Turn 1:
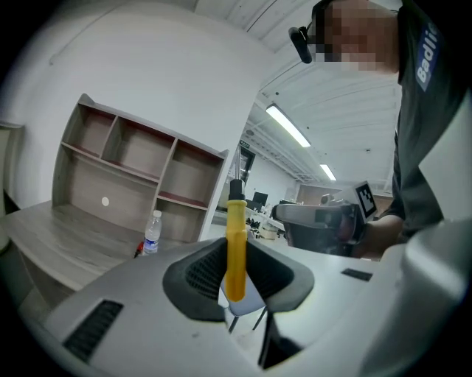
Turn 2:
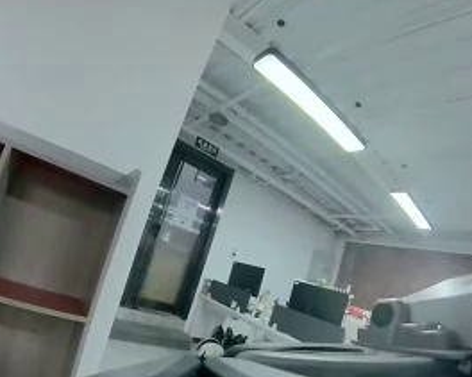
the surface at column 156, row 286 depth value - 3313 mm
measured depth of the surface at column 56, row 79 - 543 mm
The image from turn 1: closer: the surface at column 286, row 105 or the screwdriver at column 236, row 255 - the screwdriver at column 236, row 255
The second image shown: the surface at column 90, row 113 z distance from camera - 590 mm
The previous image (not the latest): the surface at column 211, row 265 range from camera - 72 mm
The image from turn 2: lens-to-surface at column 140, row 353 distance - 2447 mm
